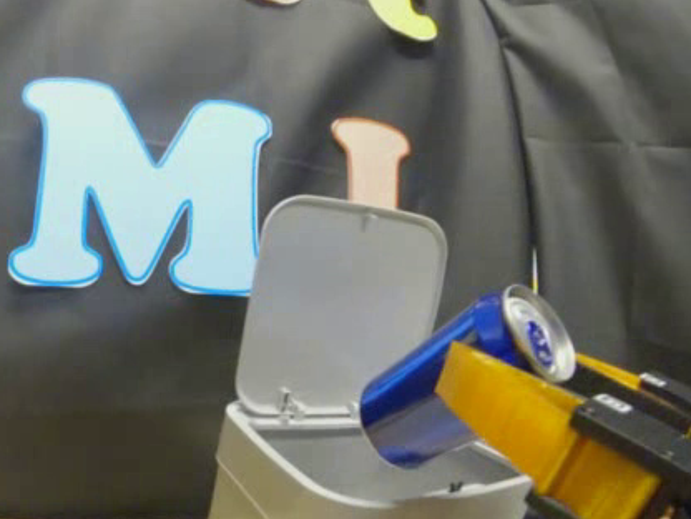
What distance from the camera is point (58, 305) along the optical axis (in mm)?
602

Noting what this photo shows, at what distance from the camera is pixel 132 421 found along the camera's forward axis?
66.4 cm

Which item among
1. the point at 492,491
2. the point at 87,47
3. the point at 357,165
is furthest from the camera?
the point at 357,165

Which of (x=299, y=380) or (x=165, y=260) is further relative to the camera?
(x=165, y=260)

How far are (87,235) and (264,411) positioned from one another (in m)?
0.36

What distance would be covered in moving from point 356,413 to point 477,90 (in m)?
0.86

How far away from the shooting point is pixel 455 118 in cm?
104.4

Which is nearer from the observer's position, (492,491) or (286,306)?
(492,491)

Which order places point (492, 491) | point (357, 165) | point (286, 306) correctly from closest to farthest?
point (492, 491), point (286, 306), point (357, 165)

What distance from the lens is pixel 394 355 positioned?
547 millimetres

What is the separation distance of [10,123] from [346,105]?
0.54 meters

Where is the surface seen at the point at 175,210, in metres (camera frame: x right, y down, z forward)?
(-0.228, -0.076, 0.694)

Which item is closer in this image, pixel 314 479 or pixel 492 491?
pixel 492 491

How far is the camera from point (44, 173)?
1.935 feet

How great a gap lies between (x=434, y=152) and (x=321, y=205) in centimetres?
57.9

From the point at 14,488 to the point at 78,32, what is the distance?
76.3 centimetres

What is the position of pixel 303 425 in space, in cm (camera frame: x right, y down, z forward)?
(-3.1, 17.0, 47.7)

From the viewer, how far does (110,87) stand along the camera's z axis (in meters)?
0.66

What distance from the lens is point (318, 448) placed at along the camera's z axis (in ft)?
1.60

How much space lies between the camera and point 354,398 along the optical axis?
0.53 metres

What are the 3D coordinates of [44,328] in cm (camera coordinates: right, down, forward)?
(-38.0, 10.0, 59.0)

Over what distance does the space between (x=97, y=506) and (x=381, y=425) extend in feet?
1.97

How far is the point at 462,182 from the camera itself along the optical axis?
1.03m
